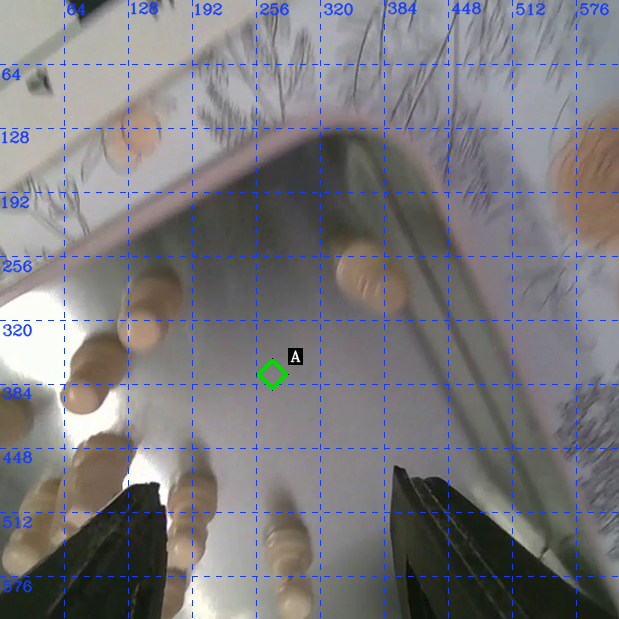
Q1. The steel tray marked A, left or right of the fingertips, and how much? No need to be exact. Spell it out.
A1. six millimetres left

